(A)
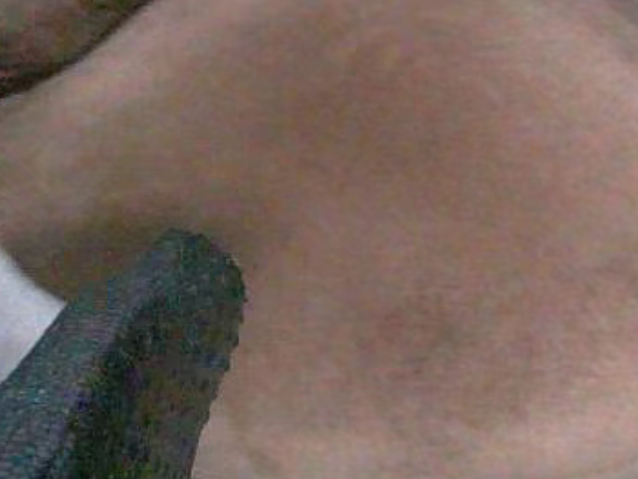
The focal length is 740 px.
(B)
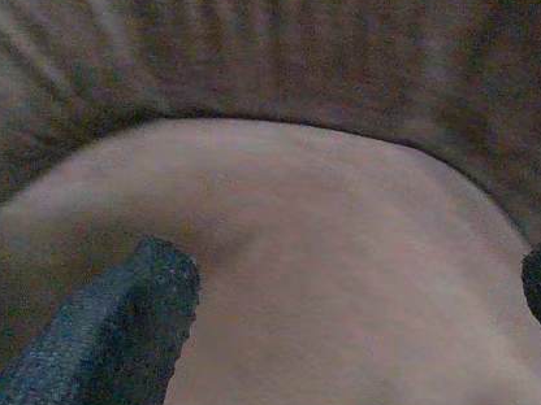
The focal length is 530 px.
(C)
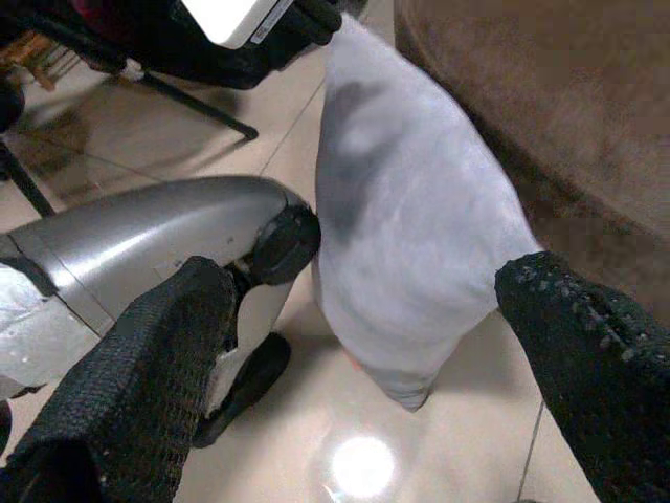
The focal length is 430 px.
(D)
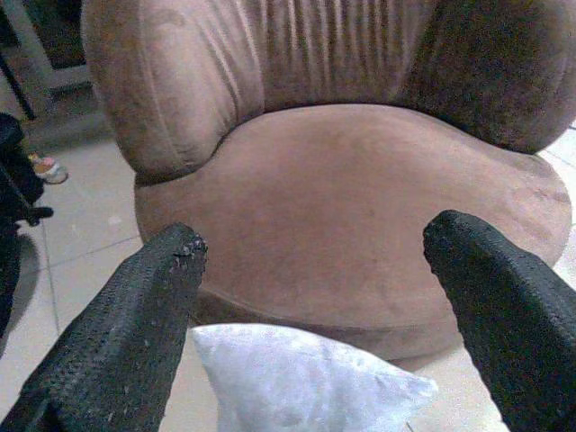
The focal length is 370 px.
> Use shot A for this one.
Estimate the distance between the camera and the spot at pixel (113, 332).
approx. 0.076 metres
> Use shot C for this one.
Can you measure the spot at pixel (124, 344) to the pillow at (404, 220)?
approx. 0.247 metres
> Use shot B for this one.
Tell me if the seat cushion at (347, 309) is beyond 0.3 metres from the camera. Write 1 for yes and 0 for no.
1
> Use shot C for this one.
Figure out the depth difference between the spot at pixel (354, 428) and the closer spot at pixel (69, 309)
approx. 0.321 metres
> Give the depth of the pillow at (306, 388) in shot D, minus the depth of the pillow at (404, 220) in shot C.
0.122 metres
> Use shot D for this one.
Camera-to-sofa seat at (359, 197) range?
approx. 0.570 metres
